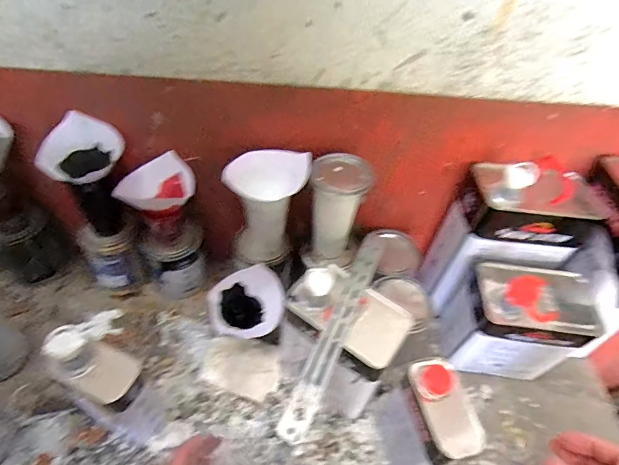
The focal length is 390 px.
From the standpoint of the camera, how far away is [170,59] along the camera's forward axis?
0.50 m

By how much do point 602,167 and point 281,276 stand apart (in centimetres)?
52.7

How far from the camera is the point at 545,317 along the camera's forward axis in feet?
1.88

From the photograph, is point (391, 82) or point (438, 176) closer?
point (391, 82)

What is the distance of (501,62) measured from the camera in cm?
52.3

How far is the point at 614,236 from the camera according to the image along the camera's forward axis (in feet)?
1.87

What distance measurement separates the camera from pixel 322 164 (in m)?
0.58

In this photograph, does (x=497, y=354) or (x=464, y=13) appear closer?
(x=464, y=13)

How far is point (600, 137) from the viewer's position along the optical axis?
60.6 centimetres

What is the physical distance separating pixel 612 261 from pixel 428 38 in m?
0.41

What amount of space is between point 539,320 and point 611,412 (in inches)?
11.07

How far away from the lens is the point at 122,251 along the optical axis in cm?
67.0

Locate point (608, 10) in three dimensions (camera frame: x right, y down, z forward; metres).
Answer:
(0.349, -0.259, 0.473)

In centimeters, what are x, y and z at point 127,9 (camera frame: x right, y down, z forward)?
(-22.0, -26.8, 45.4)

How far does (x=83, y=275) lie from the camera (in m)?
0.71

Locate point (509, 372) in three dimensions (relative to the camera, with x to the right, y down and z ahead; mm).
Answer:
(336, 235, 672)

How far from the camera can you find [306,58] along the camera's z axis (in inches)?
20.32

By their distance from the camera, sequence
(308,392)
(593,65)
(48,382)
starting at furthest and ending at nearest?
(48,382), (593,65), (308,392)

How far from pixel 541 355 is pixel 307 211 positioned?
17.24 inches

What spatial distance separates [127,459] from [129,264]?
1.024 feet

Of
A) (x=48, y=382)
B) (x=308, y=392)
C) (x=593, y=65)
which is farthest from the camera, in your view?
(x=48, y=382)

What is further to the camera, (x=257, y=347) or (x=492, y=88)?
(x=257, y=347)

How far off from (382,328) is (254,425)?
0.26 metres
